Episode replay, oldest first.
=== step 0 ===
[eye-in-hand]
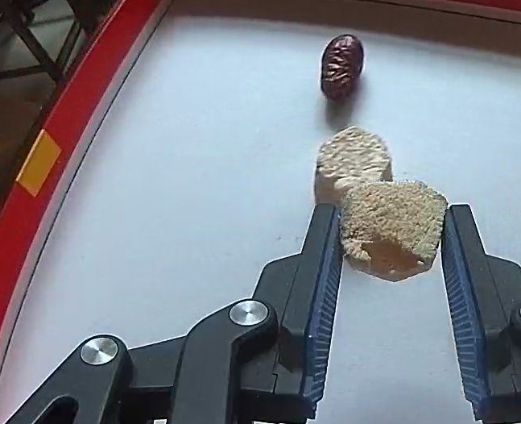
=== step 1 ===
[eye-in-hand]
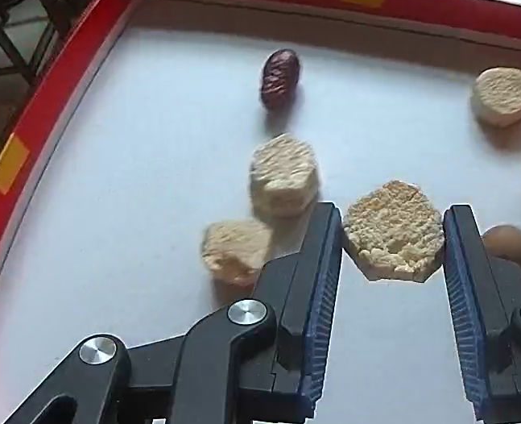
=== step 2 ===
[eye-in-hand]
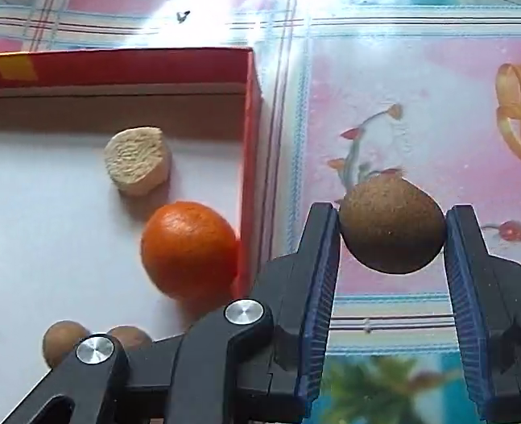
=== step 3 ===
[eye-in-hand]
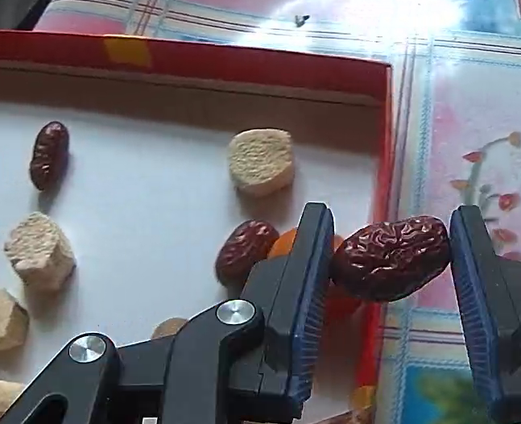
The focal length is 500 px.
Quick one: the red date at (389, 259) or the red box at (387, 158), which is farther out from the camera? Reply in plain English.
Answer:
The red box, by depth.
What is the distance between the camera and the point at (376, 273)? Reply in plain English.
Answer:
117 mm from the camera.
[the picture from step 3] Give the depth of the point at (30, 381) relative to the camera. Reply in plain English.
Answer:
The depth is 182 mm.
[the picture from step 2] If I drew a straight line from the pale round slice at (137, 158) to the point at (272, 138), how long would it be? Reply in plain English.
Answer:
Just about 58 mm.
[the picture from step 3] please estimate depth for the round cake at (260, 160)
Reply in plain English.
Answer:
It's about 194 mm away.
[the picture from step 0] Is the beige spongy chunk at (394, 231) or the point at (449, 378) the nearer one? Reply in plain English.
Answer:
It's the beige spongy chunk at (394, 231).
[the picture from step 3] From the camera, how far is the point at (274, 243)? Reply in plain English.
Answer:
175 mm, roughly.
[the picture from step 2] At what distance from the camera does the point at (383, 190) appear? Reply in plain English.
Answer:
About 115 mm.
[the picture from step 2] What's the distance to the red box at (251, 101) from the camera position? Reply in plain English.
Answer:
Estimated at 182 mm.
